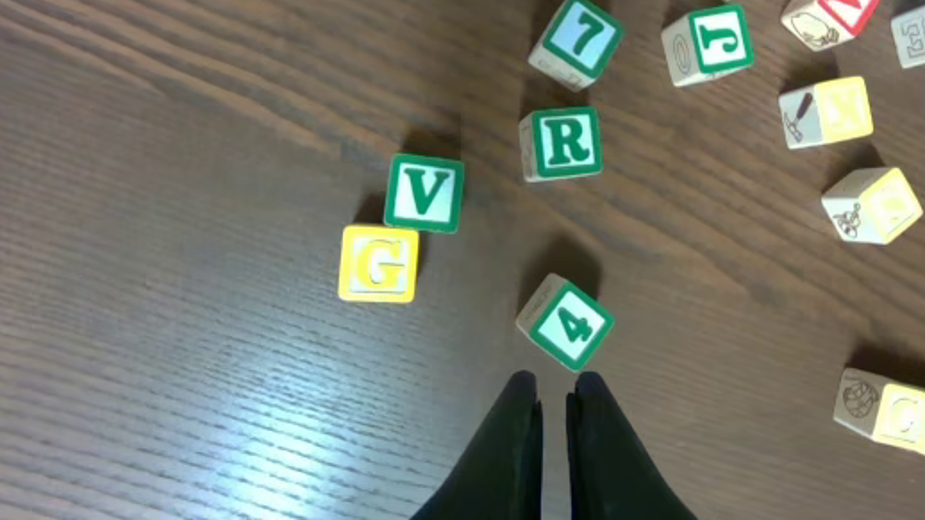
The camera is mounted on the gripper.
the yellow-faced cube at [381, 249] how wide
3.0cm.
